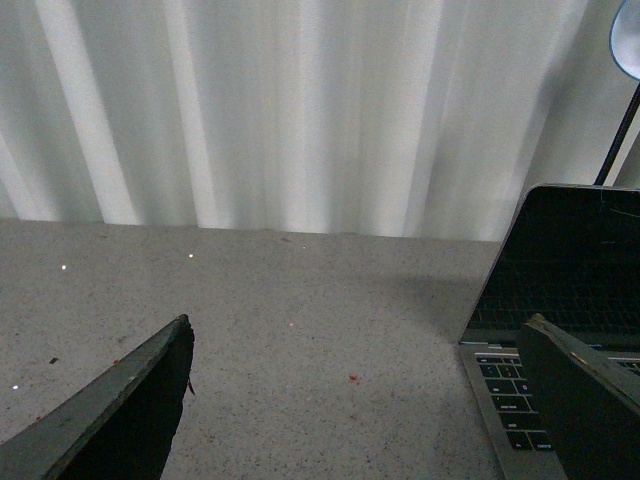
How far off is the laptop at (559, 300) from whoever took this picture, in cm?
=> 39.4
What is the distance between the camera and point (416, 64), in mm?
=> 500
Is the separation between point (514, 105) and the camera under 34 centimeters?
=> no
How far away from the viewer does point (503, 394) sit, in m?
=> 0.384
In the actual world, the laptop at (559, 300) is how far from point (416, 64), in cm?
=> 32.4
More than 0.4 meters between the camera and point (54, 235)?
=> yes
